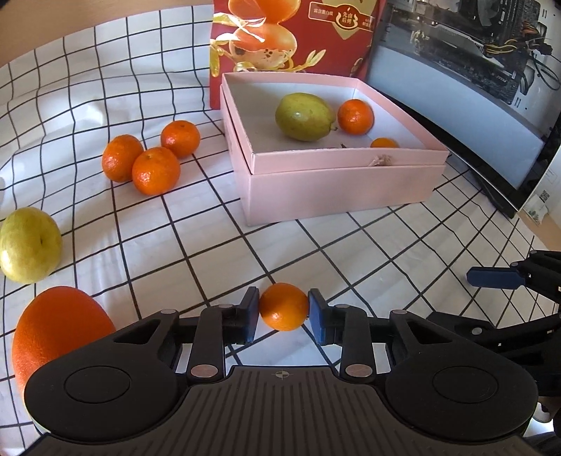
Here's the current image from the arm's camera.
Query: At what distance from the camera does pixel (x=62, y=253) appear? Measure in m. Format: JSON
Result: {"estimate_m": 0.171}
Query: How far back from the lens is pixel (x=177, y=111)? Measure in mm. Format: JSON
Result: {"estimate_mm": 315}
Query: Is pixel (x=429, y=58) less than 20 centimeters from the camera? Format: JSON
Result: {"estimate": false}
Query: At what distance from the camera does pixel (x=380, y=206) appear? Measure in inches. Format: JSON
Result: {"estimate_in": 9.6}
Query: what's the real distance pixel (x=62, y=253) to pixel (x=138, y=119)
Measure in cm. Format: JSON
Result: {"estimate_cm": 19.6}
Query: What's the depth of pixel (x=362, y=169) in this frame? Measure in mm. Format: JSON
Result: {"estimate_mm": 198}
